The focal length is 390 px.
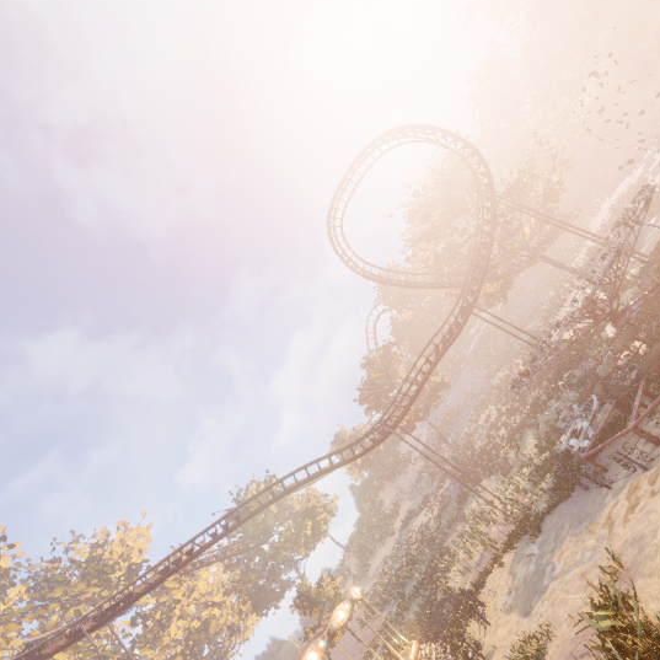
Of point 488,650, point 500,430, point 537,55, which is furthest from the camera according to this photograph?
point 537,55

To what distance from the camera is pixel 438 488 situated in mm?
45690

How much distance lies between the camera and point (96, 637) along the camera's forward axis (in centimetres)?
4245

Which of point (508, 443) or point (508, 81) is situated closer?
point (508, 443)

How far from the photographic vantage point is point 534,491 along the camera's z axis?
21.1 meters

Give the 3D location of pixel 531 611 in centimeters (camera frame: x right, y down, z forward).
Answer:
(675, 941, 1319)

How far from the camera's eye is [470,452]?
42799mm

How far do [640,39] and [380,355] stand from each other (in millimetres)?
58260

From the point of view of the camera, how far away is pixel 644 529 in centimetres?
978

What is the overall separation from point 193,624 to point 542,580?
163 ft

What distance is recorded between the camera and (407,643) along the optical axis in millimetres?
19733

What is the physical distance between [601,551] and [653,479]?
2.53 meters

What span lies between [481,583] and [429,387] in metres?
27.4

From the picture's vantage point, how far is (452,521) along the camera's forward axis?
33.7 m

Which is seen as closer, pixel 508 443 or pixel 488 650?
pixel 488 650

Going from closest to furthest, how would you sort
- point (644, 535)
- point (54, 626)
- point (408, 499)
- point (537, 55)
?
point (644, 535) < point (54, 626) < point (408, 499) < point (537, 55)

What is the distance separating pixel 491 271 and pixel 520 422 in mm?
13669

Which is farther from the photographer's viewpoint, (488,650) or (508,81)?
(508,81)

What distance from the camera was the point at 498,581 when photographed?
1844 cm

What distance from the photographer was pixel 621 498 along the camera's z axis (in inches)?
481

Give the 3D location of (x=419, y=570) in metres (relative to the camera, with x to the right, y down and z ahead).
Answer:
(7.73, 20.67, 33.91)

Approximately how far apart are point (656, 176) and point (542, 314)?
18.0 metres

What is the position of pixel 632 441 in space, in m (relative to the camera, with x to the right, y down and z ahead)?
(11.58, 4.28, 14.99)
